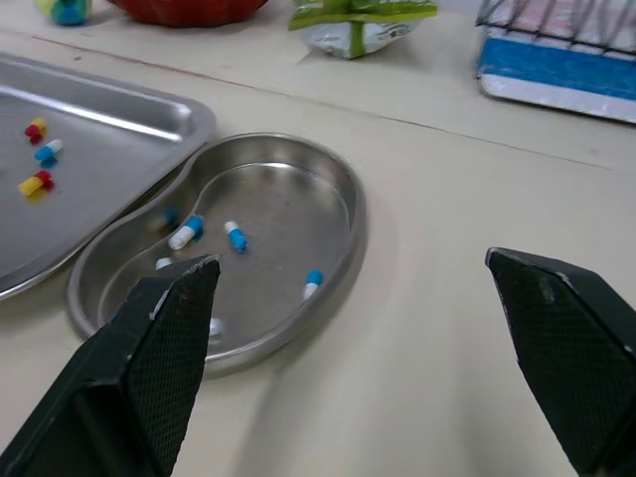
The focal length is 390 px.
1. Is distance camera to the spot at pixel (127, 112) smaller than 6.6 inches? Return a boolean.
false
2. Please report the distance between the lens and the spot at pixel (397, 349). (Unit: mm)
Around 167 millimeters.
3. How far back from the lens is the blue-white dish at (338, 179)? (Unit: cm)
Roughly 24.1 centimeters.
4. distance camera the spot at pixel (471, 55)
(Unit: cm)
46.3 centimeters from the camera.
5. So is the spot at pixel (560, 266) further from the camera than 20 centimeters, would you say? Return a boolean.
false
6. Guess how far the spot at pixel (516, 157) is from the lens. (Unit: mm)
Looks like 297 millimeters.
